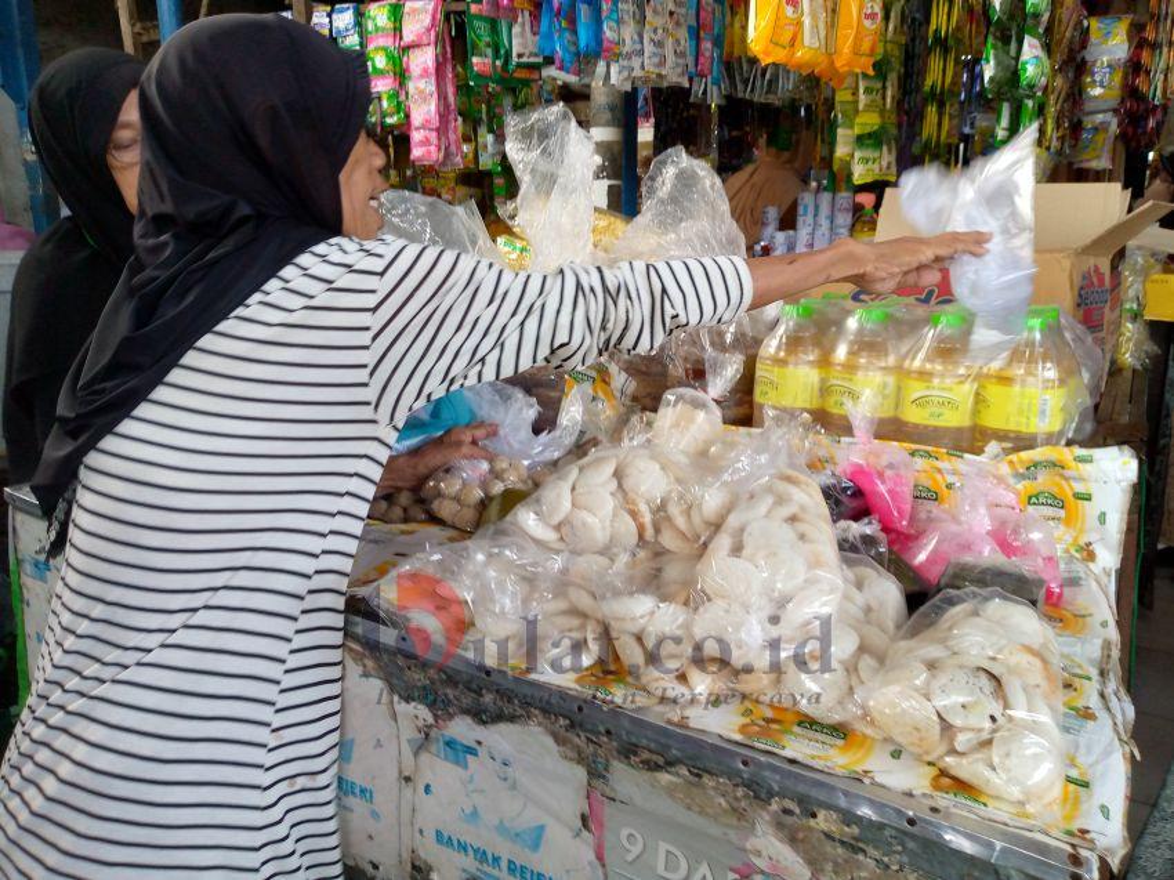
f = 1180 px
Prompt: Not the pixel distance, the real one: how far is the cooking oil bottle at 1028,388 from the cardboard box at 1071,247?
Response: 0.45 m

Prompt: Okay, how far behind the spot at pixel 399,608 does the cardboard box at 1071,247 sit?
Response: 0.49 m

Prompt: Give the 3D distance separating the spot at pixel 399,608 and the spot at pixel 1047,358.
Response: 0.90 m

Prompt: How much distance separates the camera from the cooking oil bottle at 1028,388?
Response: 1.52 m

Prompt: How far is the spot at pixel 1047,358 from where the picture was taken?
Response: 1.56 m

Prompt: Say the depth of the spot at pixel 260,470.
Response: 1.23 m

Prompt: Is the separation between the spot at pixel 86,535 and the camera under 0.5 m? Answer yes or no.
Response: no

